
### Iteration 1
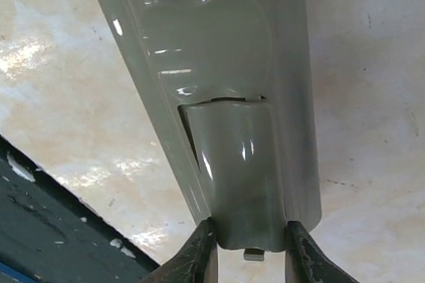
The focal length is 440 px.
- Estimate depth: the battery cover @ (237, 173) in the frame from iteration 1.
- 5.1 inches.

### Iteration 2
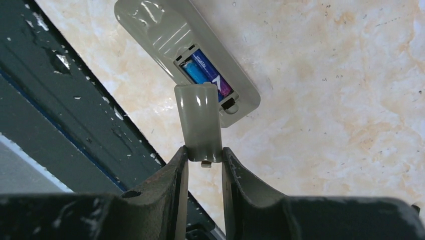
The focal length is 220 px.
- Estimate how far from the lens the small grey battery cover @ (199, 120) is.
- 5.0 inches.
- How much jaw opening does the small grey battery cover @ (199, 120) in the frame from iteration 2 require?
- 0.9 inches.
